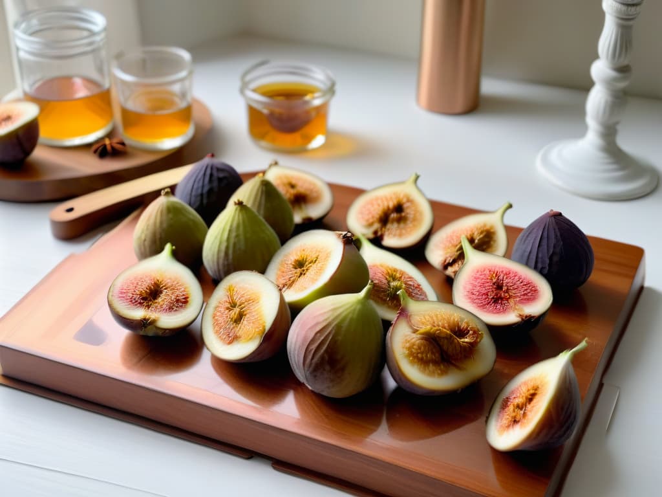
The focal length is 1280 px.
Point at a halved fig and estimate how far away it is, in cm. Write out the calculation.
Pixel: (538, 407)
Opposite edges: (496, 449), (585, 339)
Apparent size = √((585 − 496)² + (449 − 339)²) = 141 px
True size ≈ 6.5 cm
Depth = focal length × true size ÷ apparent size = 1280 × 6.5 ÷ 141 = 59.0 cm
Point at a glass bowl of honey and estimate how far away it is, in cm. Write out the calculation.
Pixel: (287, 105)
Opposite edges: (264, 60), (311, 149)
Apparent size = √((311 − 264)² + (149 − 60)²) = 101 px
True size ≈ 6.9 cm
Depth = focal length × true size ÷ apparent size = 1280 × 6.9 ÷ 101 = 87.4 cm
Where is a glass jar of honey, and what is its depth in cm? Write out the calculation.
Pixel: (65, 73)
Opposite edges: (52, 8), (80, 144)
Apparent size = √((80 − 52)² + (144 − 8)²) = 139 px
True size ≈ 9.1 cm
Depth = focal length × true size ÷ apparent size = 1280 × 9.1 ÷ 139 = 83.8 cm
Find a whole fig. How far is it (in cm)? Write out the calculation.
Pixel: (555, 251)
Opposite edges: (526, 226), (587, 278)
Apparent size = √((587 − 526)² + (278 − 226)²) = 80 px
True size ≈ 4.2 cm
Depth = focal length × true size ÷ apparent size = 1280 × 4.2 ÷ 80 = 67.2 cm
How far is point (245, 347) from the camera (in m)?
0.626
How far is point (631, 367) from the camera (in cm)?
67.5
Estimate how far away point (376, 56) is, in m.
1.031
